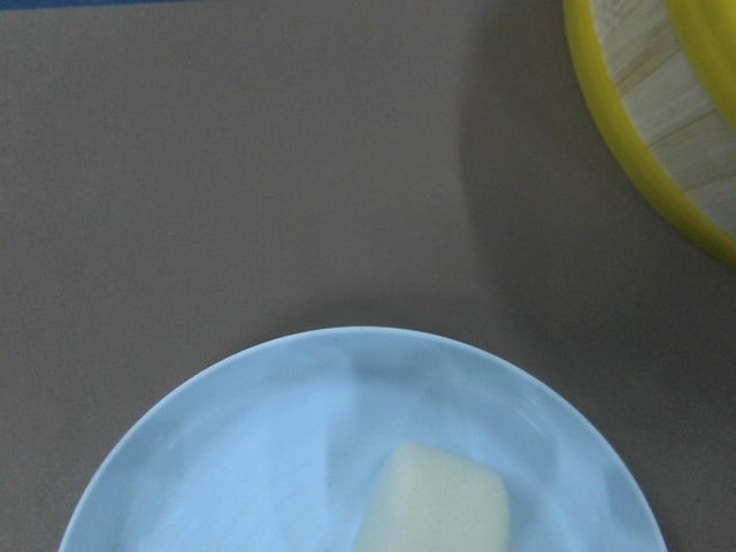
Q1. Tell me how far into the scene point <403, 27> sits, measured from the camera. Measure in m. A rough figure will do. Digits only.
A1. 0.19

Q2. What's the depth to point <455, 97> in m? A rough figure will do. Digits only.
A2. 0.19

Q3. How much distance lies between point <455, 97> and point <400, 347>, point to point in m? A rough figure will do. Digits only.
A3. 0.09

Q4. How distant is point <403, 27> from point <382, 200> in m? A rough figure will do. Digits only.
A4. 0.06

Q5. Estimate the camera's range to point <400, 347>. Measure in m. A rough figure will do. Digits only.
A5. 0.16

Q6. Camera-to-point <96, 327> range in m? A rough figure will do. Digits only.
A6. 0.18

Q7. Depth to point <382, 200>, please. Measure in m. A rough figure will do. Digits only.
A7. 0.18

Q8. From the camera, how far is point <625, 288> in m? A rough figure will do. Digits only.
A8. 0.18

